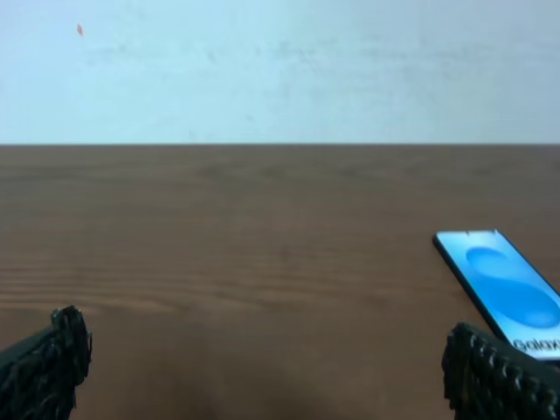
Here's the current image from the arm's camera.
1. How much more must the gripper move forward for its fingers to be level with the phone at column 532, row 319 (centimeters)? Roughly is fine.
approximately 16 centimeters
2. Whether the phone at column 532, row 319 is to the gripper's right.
yes
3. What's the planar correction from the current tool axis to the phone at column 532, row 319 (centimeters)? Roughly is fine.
right by 21 centimeters / down by 14 centimeters
